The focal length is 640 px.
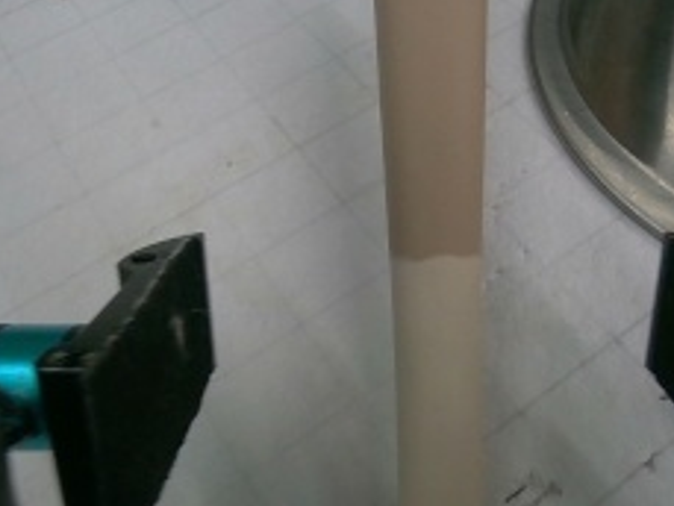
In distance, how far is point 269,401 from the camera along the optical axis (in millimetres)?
123

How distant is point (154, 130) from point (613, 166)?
0.362 ft

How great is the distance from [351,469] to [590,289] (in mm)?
58

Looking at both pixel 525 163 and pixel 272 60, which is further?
pixel 272 60

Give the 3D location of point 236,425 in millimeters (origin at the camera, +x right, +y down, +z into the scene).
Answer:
(-19, 32, 121)

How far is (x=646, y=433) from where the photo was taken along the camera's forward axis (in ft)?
0.359

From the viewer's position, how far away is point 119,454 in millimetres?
65

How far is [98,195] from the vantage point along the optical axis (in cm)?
15.5

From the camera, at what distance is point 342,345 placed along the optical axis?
0.127 metres

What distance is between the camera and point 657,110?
0.137 m

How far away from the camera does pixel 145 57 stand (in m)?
0.178

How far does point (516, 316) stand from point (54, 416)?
8.8 cm

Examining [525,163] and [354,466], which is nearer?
[354,466]

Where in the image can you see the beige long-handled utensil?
(434,192)

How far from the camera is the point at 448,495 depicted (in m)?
0.096

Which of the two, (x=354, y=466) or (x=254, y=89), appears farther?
(x=254, y=89)

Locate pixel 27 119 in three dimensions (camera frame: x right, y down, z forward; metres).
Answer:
(-0.081, -0.035, 0.172)

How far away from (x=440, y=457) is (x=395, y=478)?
1.9 cm
